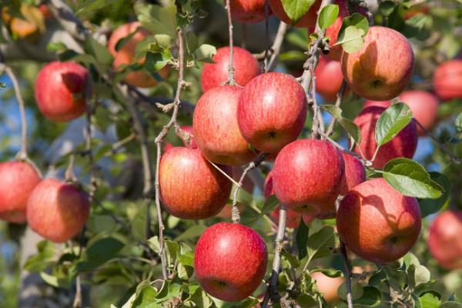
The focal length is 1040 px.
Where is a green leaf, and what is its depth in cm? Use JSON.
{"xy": [411, 179], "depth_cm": 106.2}
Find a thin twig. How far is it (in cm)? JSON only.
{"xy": [240, 183], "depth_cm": 106.2}
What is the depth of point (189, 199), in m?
1.140
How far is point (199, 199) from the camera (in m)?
1.142
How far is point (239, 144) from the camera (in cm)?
110.5
